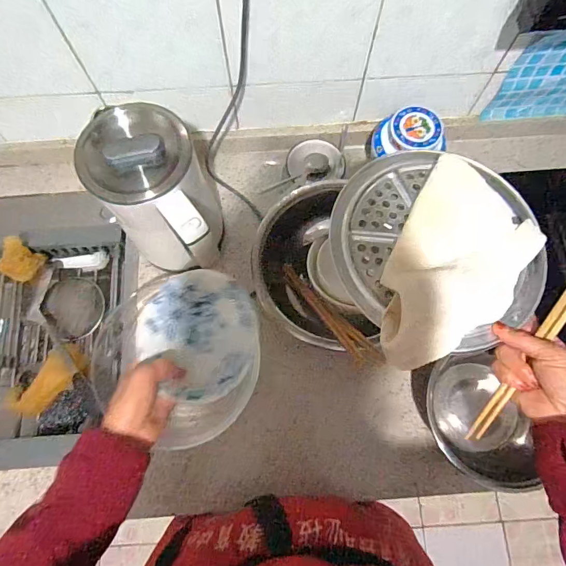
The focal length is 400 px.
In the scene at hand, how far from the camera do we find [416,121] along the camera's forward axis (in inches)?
24.19

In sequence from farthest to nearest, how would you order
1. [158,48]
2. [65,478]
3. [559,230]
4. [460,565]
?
[460,565] > [559,230] > [158,48] > [65,478]

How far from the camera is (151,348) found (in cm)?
43.8

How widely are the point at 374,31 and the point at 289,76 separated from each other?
0.452 ft

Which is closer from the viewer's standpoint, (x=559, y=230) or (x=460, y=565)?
(x=559, y=230)

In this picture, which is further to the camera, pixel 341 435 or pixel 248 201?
pixel 248 201

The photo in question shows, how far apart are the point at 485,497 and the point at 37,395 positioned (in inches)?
56.13

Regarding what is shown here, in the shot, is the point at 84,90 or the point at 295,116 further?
the point at 295,116

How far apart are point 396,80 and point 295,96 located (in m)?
0.16

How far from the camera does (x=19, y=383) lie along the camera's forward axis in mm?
702

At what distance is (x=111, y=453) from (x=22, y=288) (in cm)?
48.8

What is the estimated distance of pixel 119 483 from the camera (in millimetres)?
372

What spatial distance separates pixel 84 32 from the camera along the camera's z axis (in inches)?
20.25

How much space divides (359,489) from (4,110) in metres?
0.81

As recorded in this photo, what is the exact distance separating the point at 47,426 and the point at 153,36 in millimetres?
600

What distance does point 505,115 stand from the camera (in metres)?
0.72

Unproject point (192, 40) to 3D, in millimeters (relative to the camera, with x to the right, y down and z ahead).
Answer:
(-122, -327, 542)

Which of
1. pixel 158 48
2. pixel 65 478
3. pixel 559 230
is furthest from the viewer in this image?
pixel 559 230

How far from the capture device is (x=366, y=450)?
1.977 ft

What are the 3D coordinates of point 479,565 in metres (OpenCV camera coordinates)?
(0.651, 0.934, 1.332)

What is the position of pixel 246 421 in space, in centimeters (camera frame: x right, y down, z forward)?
(-5.6, 21.4, 62.1)

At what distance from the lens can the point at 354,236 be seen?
0.43m

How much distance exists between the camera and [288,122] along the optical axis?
2.316 feet
